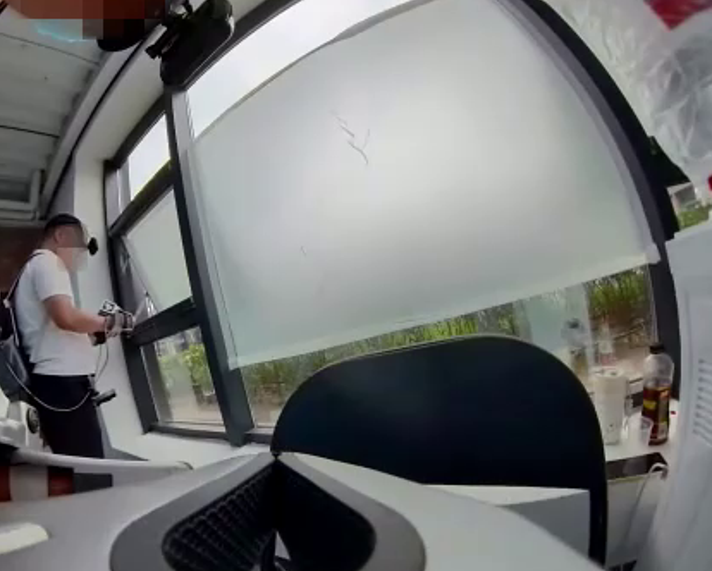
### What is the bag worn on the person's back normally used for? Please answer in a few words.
Carrying personal belongings

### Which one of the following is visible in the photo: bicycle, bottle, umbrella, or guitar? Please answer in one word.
Bottle

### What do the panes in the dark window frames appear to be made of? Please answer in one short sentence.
The panes appear to be made of glass.

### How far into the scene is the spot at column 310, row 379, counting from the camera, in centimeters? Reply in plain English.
I'd estimate 37.4 centimeters.

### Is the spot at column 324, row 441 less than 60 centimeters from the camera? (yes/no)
yes

